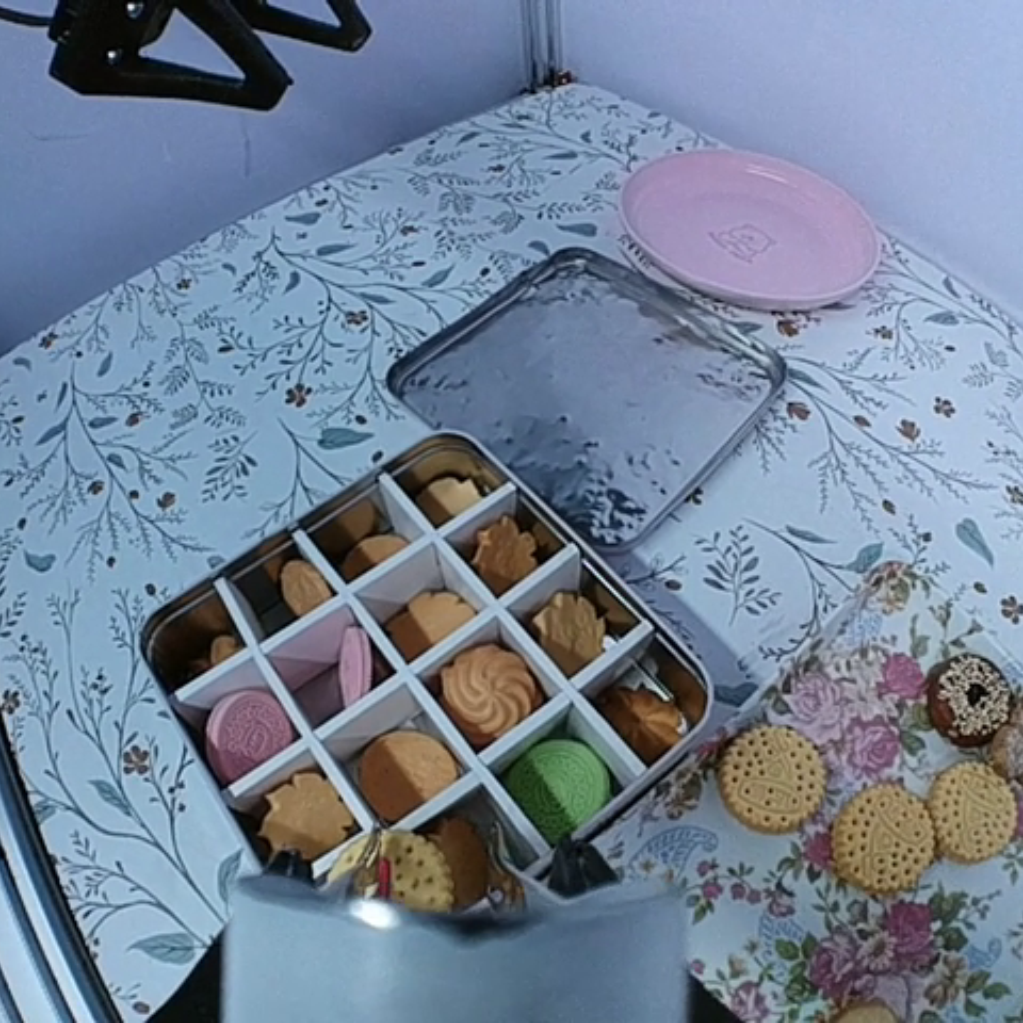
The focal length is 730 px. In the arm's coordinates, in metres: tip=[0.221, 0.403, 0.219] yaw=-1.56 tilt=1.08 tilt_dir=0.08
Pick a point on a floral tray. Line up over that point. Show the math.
Floral tray: at (992, 938)
Going straight down, the gripper lands at: (503, 933)
Gap right in the image ~ 0.219 m
Gap up in the image ~ -0.044 m
Image right, in the arm's axes = (cos(yaw), sin(yaw)) = (cos(-1.56), sin(-1.56)) = (0.011, -1.000)
Image up, in the arm's axes = (-sin(yaw), cos(yaw)) = (1.000, 0.011)
Move = gap right * image right + gap up * image up = 0.219 * (0.011, -1.000) + (-0.044) * (1.000, 0.011) = (-0.042, -0.219) m
Target = tip + move = (0.221, 0.403) + (-0.042, -0.219) = (0.179, 0.184) m
Length of the move = sqrt((-0.042)**2 + (-0.219)**2) = 0.223 m
Lined up before moving (within 0.02 m)? 0.223 >= 0.02, so no
